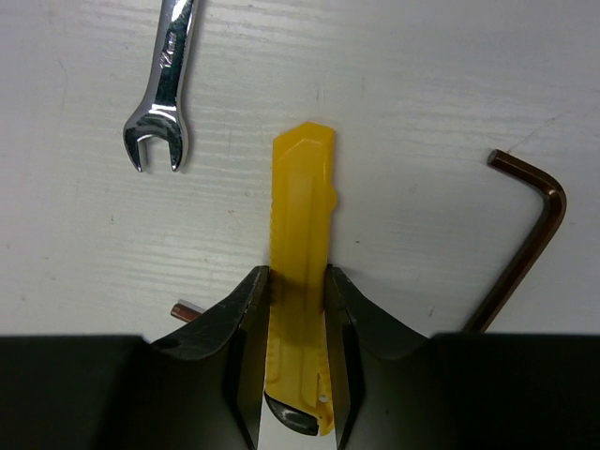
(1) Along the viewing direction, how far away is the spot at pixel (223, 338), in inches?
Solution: The camera is 3 inches from the spot at pixel (223, 338).
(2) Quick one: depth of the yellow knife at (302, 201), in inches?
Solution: Its depth is about 5 inches.
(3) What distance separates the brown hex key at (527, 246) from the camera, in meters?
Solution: Somewhere near 0.14 meters.
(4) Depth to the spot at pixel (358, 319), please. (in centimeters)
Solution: Its depth is about 9 centimeters.
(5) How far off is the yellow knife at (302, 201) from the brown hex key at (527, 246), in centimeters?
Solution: Best guess: 8 centimeters.
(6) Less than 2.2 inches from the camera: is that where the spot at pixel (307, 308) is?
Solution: no
